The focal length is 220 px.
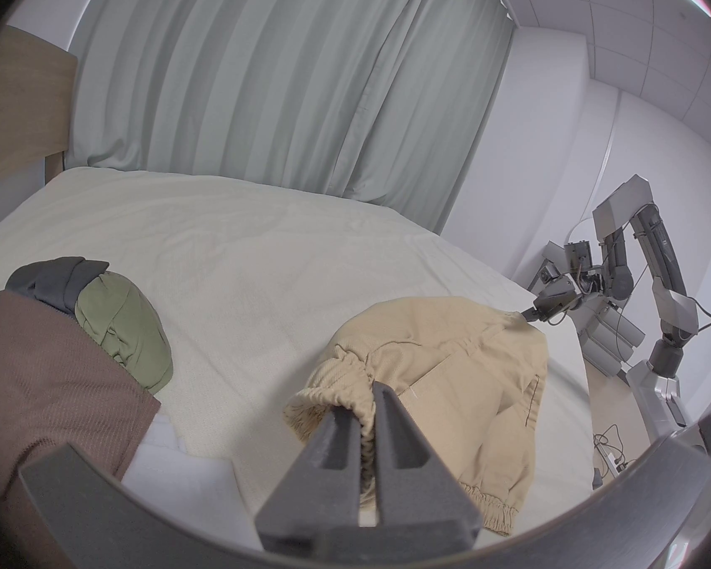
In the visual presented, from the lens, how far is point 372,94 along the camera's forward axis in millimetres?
968

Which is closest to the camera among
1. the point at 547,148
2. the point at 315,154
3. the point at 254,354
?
the point at 254,354

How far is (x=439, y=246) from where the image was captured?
99.3 centimetres

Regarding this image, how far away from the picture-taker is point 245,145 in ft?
2.804

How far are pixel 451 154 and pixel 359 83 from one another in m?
1.065

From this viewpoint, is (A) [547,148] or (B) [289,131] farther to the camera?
(A) [547,148]

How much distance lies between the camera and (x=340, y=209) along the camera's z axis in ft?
3.237

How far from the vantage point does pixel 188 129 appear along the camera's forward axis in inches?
25.98

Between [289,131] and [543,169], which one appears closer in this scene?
[289,131]

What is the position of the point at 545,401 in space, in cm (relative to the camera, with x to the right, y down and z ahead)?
(32.8, 20.9, 27.2)

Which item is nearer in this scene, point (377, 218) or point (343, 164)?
point (377, 218)

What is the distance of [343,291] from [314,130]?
3.520ft

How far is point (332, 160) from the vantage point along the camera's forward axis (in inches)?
45.96

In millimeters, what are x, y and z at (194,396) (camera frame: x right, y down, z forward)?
(-140, 100, 152)

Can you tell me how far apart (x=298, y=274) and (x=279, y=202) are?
51.6 cm

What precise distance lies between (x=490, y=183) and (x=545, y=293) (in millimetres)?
2018

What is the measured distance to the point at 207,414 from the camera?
14.5 centimetres

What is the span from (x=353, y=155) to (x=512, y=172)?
1.620 meters

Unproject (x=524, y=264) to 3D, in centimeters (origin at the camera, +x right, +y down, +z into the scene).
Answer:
(175.3, -19.1, 187.2)

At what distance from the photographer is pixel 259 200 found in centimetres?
70.4

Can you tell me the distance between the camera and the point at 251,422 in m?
0.156

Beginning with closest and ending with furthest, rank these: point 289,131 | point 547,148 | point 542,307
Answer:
point 542,307 → point 289,131 → point 547,148

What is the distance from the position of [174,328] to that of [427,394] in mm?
255
